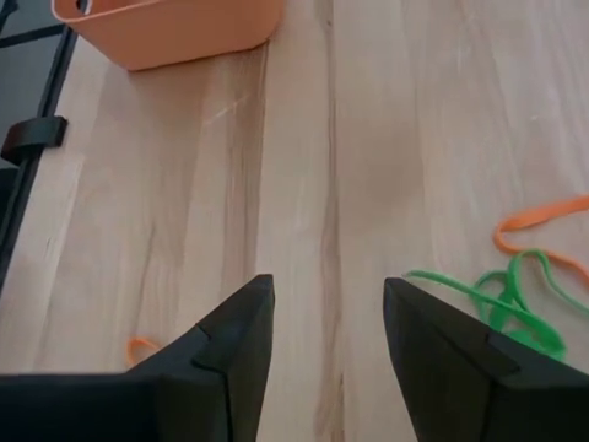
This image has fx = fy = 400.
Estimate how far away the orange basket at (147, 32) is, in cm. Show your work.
Real size ≈ 12.7 cm
Edge pixels: (80, 34), (269, 34)
Size in pixels = 269 - 80 = 189 px
Depth = focal length × real size / size in pixels = 400 × 12.7 / 189 = 26.9 cm
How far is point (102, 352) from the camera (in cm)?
22.7
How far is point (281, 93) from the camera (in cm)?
26.2
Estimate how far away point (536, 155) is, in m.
0.201
